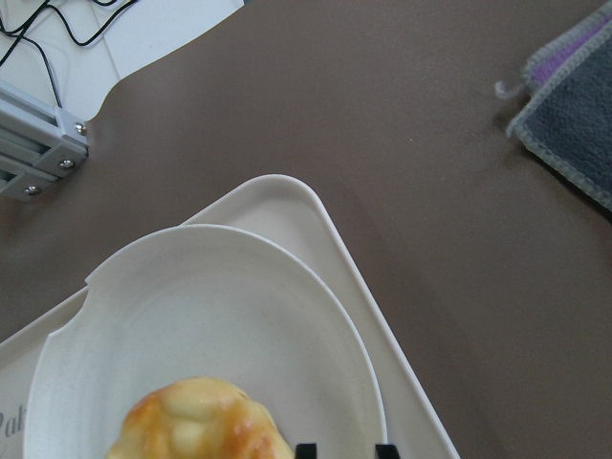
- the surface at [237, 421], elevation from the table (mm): 43
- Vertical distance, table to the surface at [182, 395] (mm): 47
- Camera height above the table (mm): 218
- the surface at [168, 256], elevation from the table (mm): 18
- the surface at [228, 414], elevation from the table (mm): 43
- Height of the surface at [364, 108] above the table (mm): 0
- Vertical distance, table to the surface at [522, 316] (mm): 0
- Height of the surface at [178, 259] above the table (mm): 16
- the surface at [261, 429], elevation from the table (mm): 40
